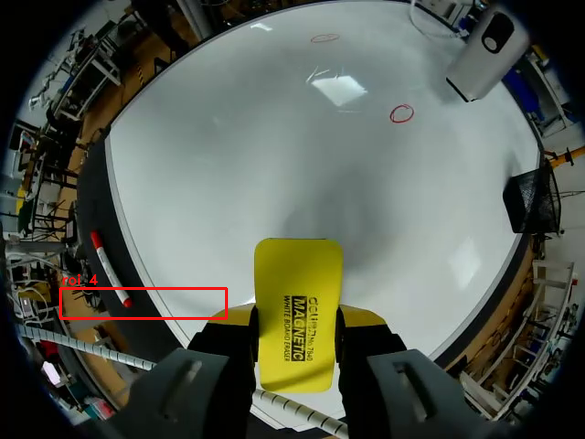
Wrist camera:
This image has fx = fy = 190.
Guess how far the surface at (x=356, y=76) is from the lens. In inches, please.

6.9

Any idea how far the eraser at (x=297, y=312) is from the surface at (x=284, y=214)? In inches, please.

3.7

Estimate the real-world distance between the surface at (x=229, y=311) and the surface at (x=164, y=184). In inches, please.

6.7

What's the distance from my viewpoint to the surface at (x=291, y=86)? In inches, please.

6.9

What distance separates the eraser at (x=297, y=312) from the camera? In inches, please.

3.6

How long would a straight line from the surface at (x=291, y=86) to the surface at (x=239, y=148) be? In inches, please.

3.7

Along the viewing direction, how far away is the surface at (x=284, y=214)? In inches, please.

6.6

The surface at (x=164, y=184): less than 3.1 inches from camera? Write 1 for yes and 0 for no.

0

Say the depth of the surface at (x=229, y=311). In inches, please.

3.3

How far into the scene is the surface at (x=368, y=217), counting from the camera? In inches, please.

6.5

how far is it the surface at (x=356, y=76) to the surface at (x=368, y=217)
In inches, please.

6.8

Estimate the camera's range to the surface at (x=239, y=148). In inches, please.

6.8

